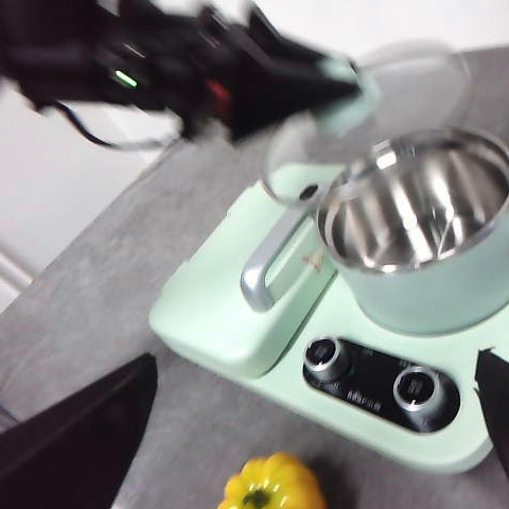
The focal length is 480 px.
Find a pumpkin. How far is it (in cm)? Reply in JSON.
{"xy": [271, 485], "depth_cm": 35.9}
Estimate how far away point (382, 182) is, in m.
0.408
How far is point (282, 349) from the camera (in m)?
0.427
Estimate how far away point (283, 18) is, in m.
0.919
